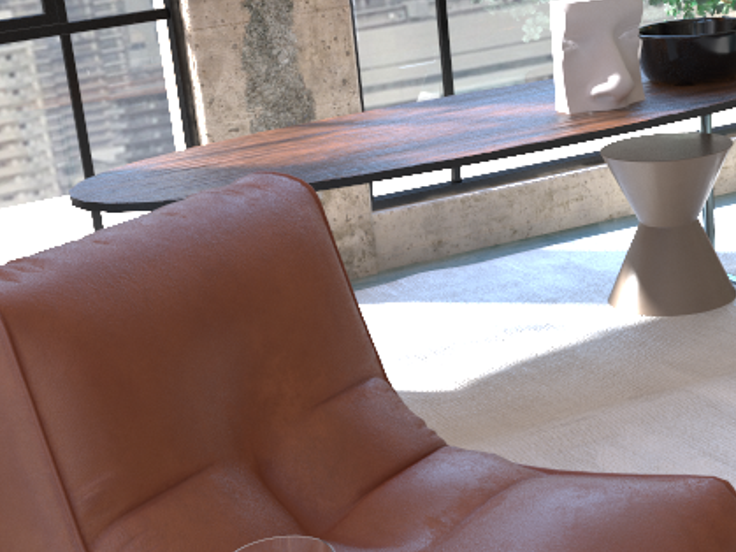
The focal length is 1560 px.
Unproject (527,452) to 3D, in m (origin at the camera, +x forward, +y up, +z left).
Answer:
(3.14, -0.36, -0.32)

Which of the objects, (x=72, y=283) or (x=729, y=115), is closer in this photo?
(x=72, y=283)

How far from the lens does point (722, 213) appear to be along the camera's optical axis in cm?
478

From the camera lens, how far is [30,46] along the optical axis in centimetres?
413

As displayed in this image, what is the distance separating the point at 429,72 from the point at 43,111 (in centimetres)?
113

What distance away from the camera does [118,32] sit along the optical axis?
166 inches

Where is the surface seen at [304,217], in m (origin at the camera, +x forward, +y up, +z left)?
(2.32, 0.09, 0.09)

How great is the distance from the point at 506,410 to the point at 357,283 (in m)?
1.19

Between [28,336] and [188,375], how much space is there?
0.23 meters

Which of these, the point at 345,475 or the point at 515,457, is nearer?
the point at 345,475

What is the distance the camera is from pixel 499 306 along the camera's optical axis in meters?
4.12

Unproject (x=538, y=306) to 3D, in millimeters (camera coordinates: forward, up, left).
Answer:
(4084, -82, -447)

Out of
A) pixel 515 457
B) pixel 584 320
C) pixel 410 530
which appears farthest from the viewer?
pixel 584 320

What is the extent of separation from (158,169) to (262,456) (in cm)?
158

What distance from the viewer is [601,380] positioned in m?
3.49

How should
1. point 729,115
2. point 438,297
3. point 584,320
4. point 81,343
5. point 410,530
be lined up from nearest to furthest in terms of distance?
point 81,343, point 410,530, point 584,320, point 438,297, point 729,115

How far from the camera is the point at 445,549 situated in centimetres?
202

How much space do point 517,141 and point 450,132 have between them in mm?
227

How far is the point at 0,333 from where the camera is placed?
1917mm

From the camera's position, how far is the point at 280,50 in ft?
14.1

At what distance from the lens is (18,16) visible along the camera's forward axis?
4105mm

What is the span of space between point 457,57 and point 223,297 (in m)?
2.61
